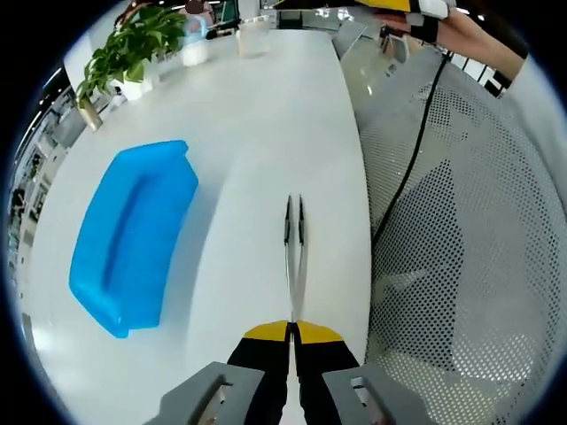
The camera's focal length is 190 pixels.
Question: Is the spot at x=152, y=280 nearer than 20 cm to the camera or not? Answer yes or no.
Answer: yes

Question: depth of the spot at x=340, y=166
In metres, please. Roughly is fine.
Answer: About 0.19 m from the camera.

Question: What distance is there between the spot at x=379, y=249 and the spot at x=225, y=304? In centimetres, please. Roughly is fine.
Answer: Close to 14 cm.

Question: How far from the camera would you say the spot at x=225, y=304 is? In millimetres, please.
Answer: Close to 133 mm.

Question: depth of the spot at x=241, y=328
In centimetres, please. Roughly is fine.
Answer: About 13 cm from the camera.

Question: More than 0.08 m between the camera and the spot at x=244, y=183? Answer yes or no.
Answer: yes

